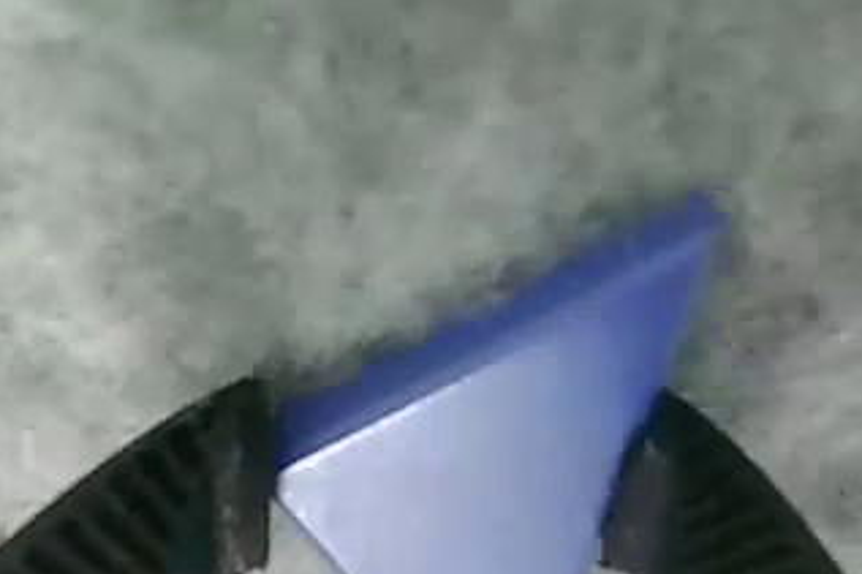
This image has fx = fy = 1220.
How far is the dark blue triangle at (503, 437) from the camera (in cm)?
11.4
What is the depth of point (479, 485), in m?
0.111
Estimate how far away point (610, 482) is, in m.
0.111
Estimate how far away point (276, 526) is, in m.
0.127
